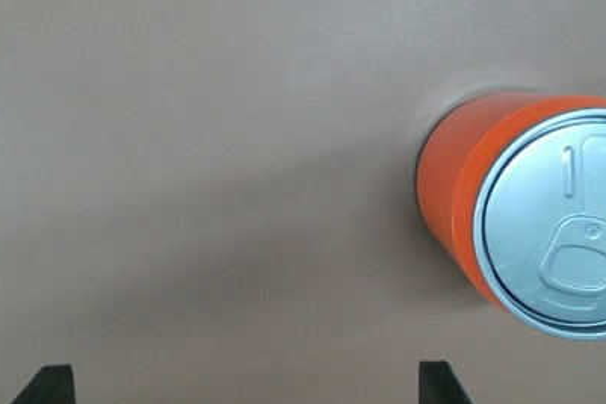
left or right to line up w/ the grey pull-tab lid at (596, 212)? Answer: right
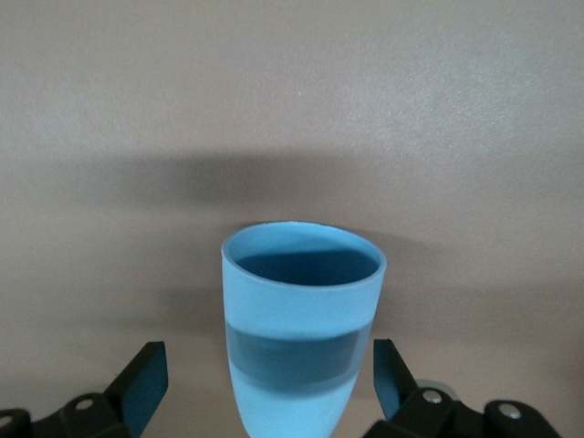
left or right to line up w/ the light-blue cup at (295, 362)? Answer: right
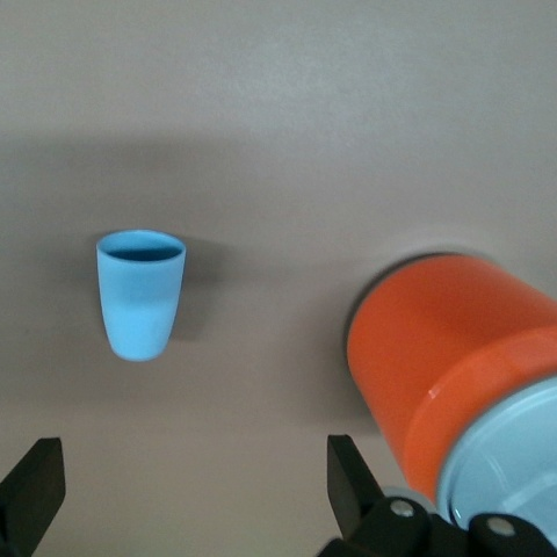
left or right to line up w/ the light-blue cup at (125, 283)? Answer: left
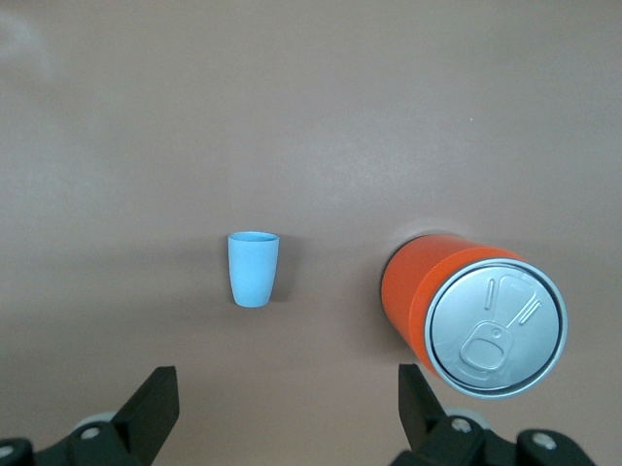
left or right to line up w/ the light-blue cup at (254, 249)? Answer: left
